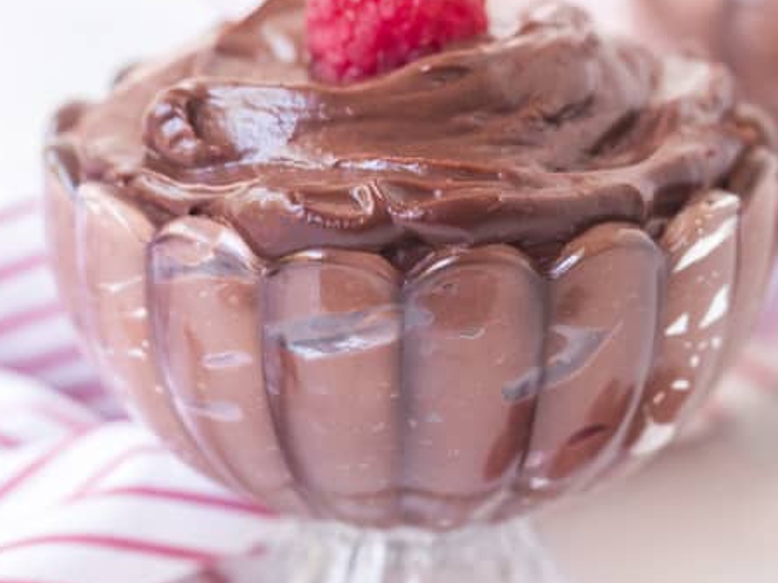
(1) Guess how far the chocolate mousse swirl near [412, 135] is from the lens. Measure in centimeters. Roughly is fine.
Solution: 35 centimeters
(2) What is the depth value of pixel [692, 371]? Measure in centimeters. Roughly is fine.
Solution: 36 centimeters
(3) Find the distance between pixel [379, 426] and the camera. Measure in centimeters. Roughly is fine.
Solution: 35 centimeters
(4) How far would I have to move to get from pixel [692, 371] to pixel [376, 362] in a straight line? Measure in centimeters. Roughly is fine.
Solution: 4 centimeters
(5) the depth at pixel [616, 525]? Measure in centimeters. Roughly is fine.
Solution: 44 centimeters
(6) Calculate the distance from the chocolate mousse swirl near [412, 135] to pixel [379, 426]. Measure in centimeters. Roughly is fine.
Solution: 3 centimeters
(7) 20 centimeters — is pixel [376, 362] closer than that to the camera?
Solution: Nope
